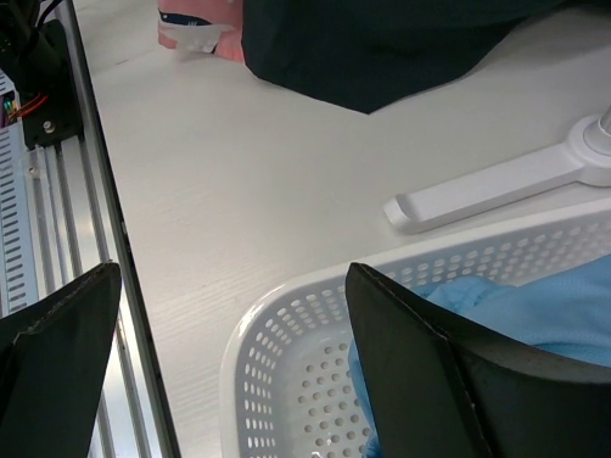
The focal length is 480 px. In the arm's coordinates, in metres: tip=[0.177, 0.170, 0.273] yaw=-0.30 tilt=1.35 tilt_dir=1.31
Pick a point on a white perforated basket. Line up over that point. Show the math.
White perforated basket: pixel (293, 420)
Going straight down, the gripper lands at: (299, 386)
Gap right in the image ~ -0.006 m
Gap up in the image ~ -0.025 m
Image right, in the arm's axes = (cos(yaw), sin(yaw)) = (cos(-0.30), sin(-0.30)) = (0.955, -0.296)
Image up, in the arm's axes = (-sin(yaw), cos(yaw)) = (0.296, 0.955)
Move = gap right * image right + gap up * image up = -0.006 * (0.955, -0.296) + (-0.025) * (0.296, 0.955) = (-0.013, -0.022) m
New position = tip + move = (0.177, 0.170) + (-0.013, -0.022) = (0.164, 0.148) m
Length of the move = sqrt((-0.013)**2 + (-0.022)**2) = 0.026 m
Lined up already (within 0.02 m)? 0.026 >= 0.02, so no
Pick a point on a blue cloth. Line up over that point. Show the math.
Blue cloth: pixel (566, 314)
Going straight down, the gripper lands at: (299, 386)
Gap right in the image ~ 0.144 m
Gap up in the image ~ 0.010 m
Image right, in the arm's axes = (cos(yaw), sin(yaw)) = (cos(-0.30), sin(-0.30)) = (0.955, -0.296)
Image up, in the arm's axes = (-sin(yaw), cos(yaw)) = (0.296, 0.955)
Move = gap right * image right + gap up * image up = 0.144 * (0.955, -0.296) + 0.010 * (0.296, 0.955) = (0.140, -0.033) m
New position = tip + move = (0.177, 0.170) + (0.140, -0.033) = (0.317, 0.137) m
Length of the move = sqrt(0.140**2 + (-0.033)**2) = 0.144 m
Lined up already (within 0.02 m)? 0.144 >= 0.02, so no
